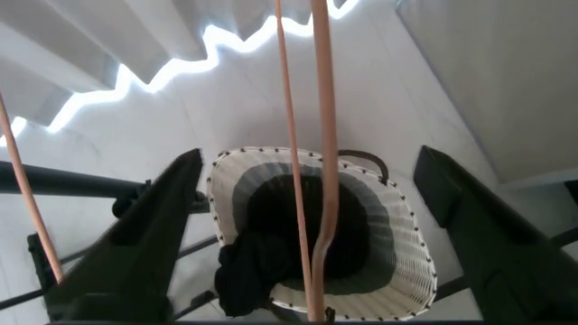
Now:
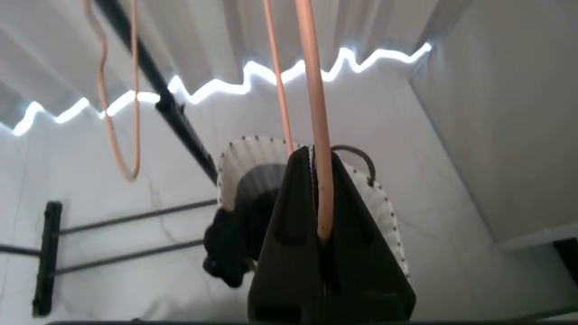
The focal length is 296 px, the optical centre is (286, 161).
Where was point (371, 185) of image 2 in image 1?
[384, 183]
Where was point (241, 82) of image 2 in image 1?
[205, 56]
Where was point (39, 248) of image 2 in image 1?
[39, 287]
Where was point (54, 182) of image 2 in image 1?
[27, 214]
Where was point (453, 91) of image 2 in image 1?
[451, 24]
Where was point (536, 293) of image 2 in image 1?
[540, 223]
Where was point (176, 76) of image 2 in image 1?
[123, 67]
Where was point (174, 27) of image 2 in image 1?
[101, 15]
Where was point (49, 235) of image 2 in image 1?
[42, 270]
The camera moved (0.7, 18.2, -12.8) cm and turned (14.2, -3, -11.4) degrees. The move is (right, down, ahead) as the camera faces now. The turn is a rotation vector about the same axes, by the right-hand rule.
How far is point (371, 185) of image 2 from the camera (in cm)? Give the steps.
Same point in image 1: (384, 183)
Lens distortion: small
Without the rotation = (384, 183) rotated by (-14.2, 3, 11.4) degrees = (394, 283)
Parallax in y = 283 - 185 = 98 px
Pixels from centre = 283 - 161 = 122 px
Depth = (focal length * move down - pixels from centre * move ahead) / parallax = (296 * 18.2 - 122 * (-12.8)) / 98 = (5387.2 - (-1561.6)) / 98 = 6948.8 / 98 = 70.9 cm
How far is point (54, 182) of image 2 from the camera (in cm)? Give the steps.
Same point in image 1: (27, 214)
Lens distortion: small
Without the rotation = (27, 214) rotated by (-14.2, 3, 11.4) degrees = (28, 237)
Parallax in y = 237 - 182 = 55 px
Pixels from centre = 237 - 161 = 76 px
Depth = (focal length * move down - pixels from centre * move ahead) / parallax = (296 * 18.2 - 76 * (-12.8)) / 55 = (5387.2 - (-972.8)) / 55 = 6360 / 55 = 115.6 cm
